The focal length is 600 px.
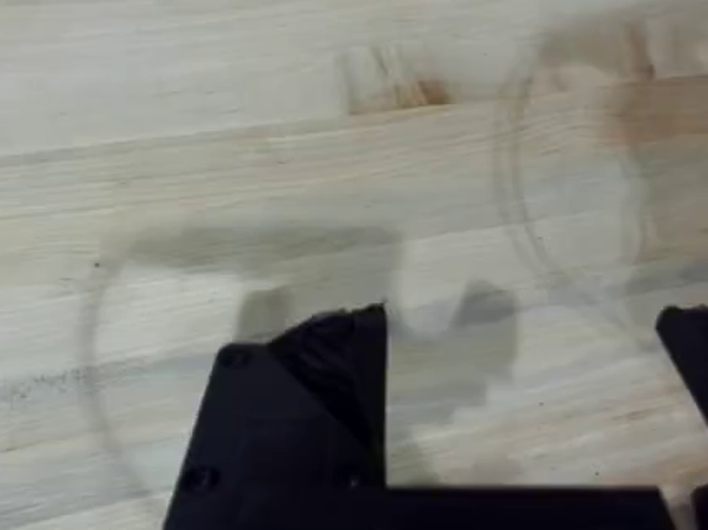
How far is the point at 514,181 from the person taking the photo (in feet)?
1.431

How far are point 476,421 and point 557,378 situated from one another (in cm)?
7.0

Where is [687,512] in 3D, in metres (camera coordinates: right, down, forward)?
(0.259, 0.193, 0.452)

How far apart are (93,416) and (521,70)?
0.378 m

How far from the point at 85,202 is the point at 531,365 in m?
0.325

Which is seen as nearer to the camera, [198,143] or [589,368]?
[198,143]

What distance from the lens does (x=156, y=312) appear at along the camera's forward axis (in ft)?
1.317

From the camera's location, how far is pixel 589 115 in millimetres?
445

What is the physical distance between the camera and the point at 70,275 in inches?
15.54

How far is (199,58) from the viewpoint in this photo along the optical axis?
40.7cm

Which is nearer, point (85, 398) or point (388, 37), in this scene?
point (85, 398)

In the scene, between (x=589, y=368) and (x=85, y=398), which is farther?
(x=589, y=368)

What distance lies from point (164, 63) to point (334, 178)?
132 mm

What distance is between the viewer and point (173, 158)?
1.326ft

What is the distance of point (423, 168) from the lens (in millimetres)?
426

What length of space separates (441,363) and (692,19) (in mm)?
330

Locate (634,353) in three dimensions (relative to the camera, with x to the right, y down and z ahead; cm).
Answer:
(21.3, 6.7, 44.8)

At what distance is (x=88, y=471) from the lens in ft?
1.295

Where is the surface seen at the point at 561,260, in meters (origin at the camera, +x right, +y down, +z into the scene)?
(0.154, -0.003, 0.440)

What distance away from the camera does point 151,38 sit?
0.403 m

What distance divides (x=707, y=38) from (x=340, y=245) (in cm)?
33.0
